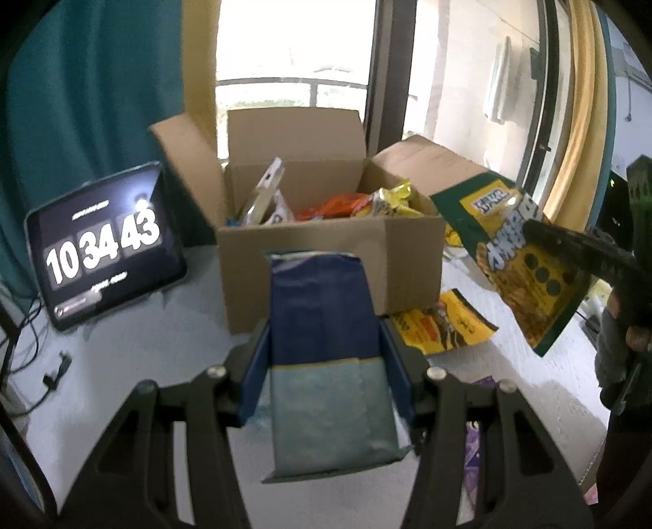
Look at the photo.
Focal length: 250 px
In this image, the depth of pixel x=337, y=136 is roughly 17in.
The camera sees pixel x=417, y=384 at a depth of 3in.
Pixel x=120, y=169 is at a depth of 10in.
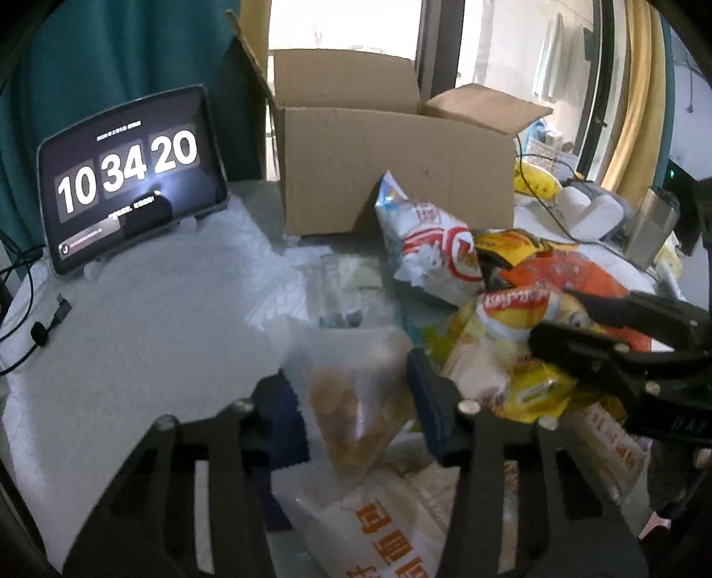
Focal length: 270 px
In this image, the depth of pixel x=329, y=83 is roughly 14in.
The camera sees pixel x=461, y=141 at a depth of 9in.
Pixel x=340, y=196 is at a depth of 8in.
